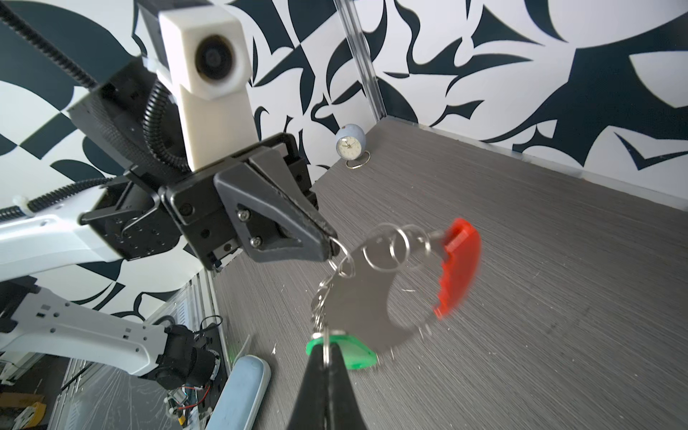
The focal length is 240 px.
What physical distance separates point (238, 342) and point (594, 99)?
0.762 meters

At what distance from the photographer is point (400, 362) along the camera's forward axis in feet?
1.238

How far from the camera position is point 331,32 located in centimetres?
64.7

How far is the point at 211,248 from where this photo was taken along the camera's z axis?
0.547ft

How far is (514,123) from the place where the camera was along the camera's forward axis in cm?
48.4

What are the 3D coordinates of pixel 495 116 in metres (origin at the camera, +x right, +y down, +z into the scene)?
(0.353, -0.200, 0.507)

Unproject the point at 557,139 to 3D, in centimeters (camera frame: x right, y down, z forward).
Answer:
(41.7, -13.3, 43.7)

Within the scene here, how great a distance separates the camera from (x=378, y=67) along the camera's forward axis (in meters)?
0.696

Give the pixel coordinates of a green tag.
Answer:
(354,354)

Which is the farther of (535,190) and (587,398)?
(535,190)

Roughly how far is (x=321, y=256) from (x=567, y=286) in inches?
16.05

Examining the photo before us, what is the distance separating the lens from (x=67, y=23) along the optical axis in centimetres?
42.0

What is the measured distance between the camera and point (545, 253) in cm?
37.1

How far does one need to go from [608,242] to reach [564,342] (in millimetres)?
155

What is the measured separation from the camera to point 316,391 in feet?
0.220

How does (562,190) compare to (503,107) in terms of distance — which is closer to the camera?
(562,190)

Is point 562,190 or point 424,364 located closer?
point 424,364

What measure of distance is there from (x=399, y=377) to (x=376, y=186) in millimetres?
394
